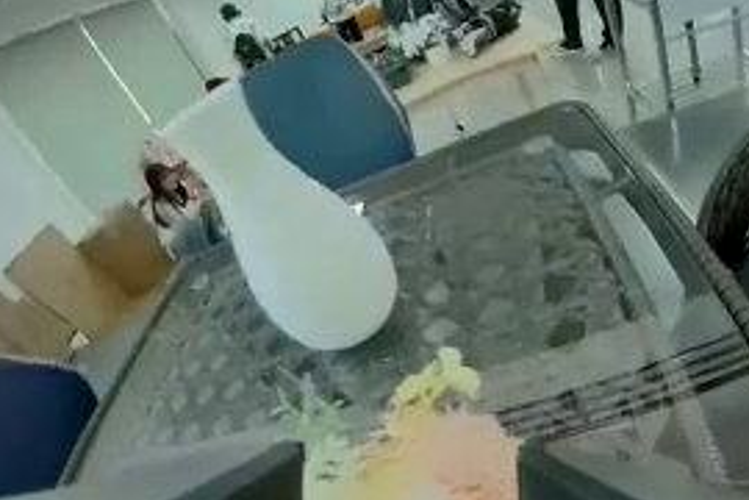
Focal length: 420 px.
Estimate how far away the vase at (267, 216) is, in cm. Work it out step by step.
Real size: about 19.4 cm
Opposite edges: (174, 119), (376, 329)
Apparent size = sqrt((376 - 174)^2 + (329 - 119)^2) = 291 px
Distance = focal length * real size / apparent size = 420 * 19.4 / 291 = 28.0 cm
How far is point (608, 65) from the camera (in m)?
2.550
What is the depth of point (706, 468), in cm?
15.6
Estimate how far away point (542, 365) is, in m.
0.248
